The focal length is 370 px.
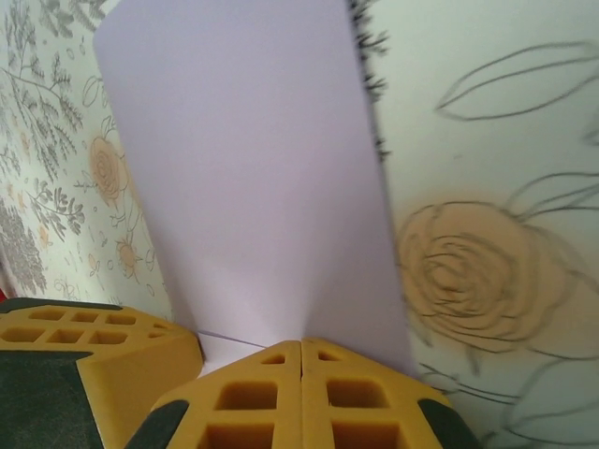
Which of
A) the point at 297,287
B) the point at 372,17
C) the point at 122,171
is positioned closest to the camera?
the point at 372,17

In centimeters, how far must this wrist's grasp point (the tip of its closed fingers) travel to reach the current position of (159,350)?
5.1

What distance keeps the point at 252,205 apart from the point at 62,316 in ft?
0.284

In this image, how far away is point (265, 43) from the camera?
0.079 metres

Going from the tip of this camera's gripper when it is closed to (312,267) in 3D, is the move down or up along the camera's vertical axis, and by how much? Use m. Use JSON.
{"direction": "up", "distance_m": 0.024}

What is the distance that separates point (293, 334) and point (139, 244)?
8.4 centimetres

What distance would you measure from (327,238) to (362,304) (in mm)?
16

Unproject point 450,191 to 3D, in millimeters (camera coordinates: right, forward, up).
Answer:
(25, 61, 5)

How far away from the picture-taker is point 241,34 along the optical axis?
0.083 m

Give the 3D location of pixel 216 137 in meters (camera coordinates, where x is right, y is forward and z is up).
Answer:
(-0.022, 0.097, 0.023)

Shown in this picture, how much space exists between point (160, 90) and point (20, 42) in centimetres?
14.0

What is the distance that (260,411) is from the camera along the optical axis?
0.061 meters

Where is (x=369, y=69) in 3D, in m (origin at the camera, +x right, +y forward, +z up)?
(0.012, 0.065, 0.027)

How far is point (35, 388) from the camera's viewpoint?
96mm

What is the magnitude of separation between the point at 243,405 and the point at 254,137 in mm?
59

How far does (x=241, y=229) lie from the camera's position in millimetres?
100

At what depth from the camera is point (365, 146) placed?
0.225ft

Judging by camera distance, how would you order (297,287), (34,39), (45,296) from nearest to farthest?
(297,287) < (34,39) < (45,296)

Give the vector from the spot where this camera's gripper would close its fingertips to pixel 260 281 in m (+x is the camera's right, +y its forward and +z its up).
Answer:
(-0.011, 0.006, 0.019)

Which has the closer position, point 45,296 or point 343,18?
point 343,18

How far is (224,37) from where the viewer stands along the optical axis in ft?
0.285

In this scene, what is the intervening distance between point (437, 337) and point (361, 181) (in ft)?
0.106

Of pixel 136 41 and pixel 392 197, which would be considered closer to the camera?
pixel 392 197

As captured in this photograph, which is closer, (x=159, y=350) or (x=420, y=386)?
(x=420, y=386)

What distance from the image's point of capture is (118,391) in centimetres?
10.3

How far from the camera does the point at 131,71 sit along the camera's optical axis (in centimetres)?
12.0

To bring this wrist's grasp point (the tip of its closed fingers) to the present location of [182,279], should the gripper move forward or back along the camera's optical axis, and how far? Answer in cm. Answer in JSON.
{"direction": "forward", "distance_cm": 3.7}
